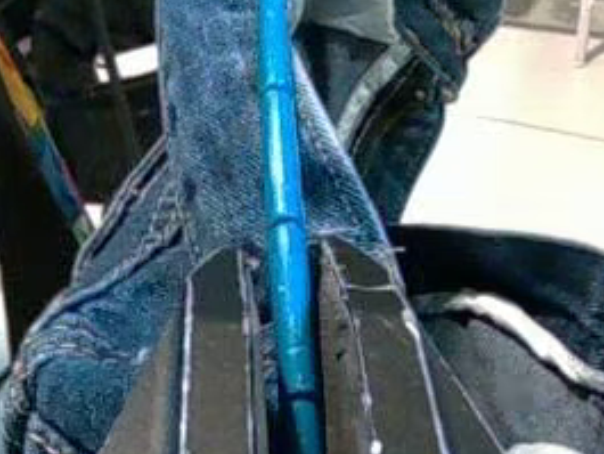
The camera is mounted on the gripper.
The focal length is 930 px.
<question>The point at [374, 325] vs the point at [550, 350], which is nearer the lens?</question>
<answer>Pretty sure it's the point at [374, 325].</answer>
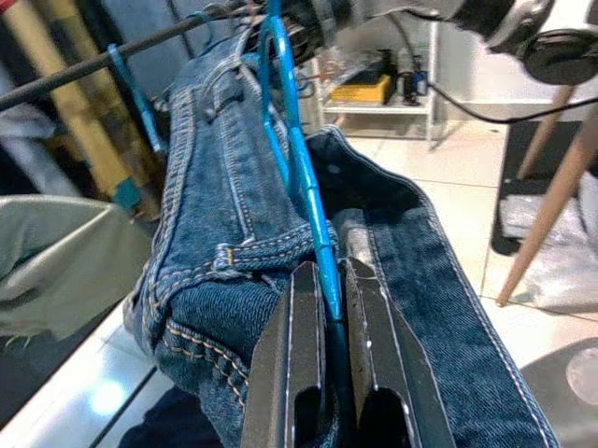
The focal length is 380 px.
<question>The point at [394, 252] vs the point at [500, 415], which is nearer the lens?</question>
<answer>Pretty sure it's the point at [500, 415].</answer>
